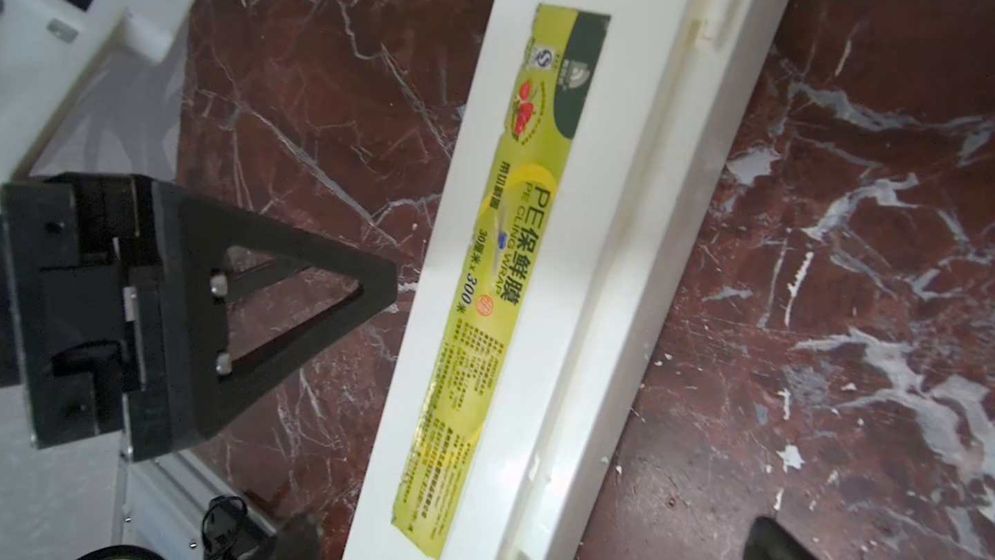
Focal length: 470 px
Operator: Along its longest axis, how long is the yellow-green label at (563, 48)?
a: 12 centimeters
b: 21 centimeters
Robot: b
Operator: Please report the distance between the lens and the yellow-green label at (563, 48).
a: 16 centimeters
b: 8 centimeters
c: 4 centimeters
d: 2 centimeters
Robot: a
